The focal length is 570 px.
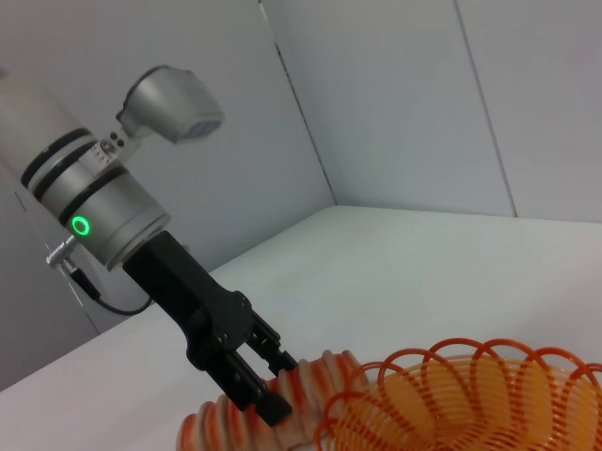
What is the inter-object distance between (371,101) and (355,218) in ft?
0.602

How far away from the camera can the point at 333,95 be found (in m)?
0.891

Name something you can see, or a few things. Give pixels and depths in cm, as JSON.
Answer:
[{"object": "basket", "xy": [470, 405], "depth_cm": 34.9}, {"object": "bread", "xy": [227, 424], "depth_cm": 40.8}]

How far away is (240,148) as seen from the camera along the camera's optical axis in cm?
97.5

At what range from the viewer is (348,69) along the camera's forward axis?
0.821 meters

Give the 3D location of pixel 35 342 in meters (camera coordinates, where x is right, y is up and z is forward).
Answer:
(-0.536, -0.228, 1.133)

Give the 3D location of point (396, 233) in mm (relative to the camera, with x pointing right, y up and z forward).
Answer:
(117, -9, 745)

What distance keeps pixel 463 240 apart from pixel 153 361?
0.381 metres

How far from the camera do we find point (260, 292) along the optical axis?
742 millimetres

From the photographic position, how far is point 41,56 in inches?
32.53

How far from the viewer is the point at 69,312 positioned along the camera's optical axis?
116.0 centimetres

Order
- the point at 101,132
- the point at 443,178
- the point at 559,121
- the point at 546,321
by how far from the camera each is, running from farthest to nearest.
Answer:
the point at 101,132
the point at 443,178
the point at 559,121
the point at 546,321

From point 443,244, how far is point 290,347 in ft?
0.713

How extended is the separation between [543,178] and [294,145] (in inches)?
20.25

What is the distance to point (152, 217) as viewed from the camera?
14.67 inches

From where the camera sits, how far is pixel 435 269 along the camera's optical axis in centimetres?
59.6

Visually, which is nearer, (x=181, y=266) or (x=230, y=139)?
(x=181, y=266)

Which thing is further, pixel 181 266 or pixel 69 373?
pixel 69 373
